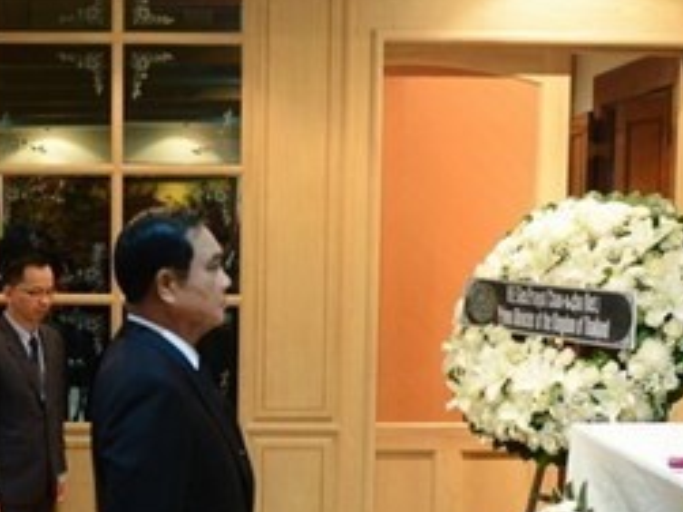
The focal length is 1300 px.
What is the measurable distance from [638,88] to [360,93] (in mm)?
1181

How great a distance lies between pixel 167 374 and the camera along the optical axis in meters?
2.17

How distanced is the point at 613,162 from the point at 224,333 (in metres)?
1.82

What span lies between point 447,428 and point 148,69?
1.72m

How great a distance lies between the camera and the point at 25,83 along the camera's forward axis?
4.75 meters

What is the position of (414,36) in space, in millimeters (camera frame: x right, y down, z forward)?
(254, -766, 4705)

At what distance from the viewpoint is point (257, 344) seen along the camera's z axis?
4684 millimetres

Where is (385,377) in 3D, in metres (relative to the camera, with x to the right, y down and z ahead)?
(0.17, 0.47, 5.03)

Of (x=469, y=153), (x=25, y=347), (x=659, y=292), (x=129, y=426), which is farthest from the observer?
(x=469, y=153)

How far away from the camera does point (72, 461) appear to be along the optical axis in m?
4.68

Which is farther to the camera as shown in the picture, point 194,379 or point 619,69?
point 619,69

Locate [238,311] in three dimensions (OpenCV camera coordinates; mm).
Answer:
(-377, 204, 4715)

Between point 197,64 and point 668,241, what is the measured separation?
7.55 feet

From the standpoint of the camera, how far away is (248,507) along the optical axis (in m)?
2.33

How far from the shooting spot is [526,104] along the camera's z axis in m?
5.19

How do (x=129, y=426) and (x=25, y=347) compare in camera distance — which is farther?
(x=25, y=347)

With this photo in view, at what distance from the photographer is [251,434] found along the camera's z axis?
15.3 feet

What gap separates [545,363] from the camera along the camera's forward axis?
2.96 metres

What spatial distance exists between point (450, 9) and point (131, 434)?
2913 mm

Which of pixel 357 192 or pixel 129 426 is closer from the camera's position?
pixel 129 426

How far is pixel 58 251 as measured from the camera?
474 cm

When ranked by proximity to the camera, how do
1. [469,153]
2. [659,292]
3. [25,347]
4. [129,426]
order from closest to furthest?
[129,426], [659,292], [25,347], [469,153]

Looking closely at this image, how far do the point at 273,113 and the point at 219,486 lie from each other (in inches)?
104
